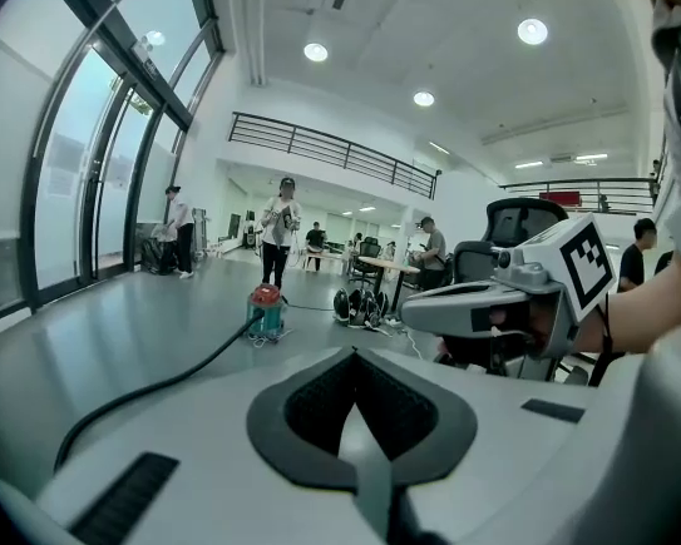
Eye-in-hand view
<question>Which is more close to camera, the surface at x=526, y=201 or the surface at x=414, y=278?
A) the surface at x=526, y=201 B) the surface at x=414, y=278</question>
<answer>A</answer>
<question>Which is more close to camera, the surface at x=364, y=119 or the surface at x=215, y=313?
A) the surface at x=215, y=313 B) the surface at x=364, y=119</question>
<answer>A</answer>
<question>Which is more close to camera, the surface at x=507, y=130 or the surface at x=316, y=315?
A) the surface at x=316, y=315 B) the surface at x=507, y=130</question>
<answer>A</answer>
<question>How far back from the lens is the surface at x=292, y=325?
A) 1.46 metres B) 2.06 metres</question>
<answer>B</answer>
